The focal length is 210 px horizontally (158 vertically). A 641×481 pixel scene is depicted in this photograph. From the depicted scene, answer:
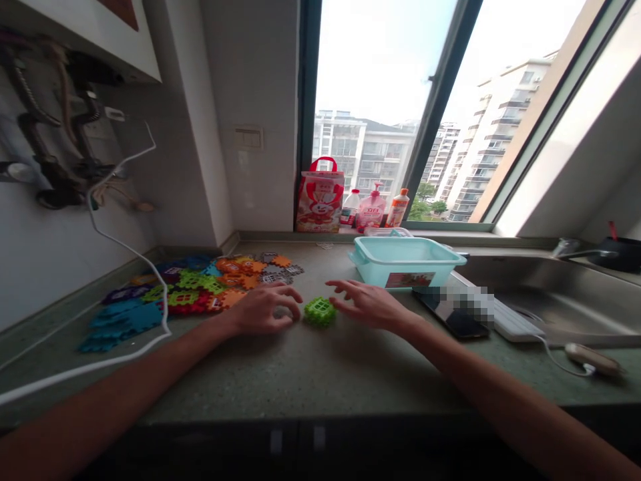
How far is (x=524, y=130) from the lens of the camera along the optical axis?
2.690ft

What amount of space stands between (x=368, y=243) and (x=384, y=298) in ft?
0.844

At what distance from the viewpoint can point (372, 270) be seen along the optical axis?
1.645 ft

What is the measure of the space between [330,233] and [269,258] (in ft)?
0.941

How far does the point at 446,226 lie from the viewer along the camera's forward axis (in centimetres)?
101.8

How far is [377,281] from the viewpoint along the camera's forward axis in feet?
1.657

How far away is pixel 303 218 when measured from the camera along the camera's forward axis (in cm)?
75.9

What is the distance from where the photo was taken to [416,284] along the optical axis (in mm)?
524

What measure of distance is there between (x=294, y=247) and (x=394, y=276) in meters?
0.368

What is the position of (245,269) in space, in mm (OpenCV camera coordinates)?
(-201, 101, 548)

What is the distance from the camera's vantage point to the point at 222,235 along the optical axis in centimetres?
64.4

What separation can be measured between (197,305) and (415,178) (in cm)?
87.4

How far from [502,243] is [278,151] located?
1236 mm

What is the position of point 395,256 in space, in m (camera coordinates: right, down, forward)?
(0.208, 0.058, 0.578)

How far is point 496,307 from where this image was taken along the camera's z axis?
44.6cm

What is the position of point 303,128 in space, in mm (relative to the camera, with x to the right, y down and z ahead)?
(-59, -500, 684)

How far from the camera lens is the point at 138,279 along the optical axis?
0.499 m

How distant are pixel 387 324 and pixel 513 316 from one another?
29.9 centimetres
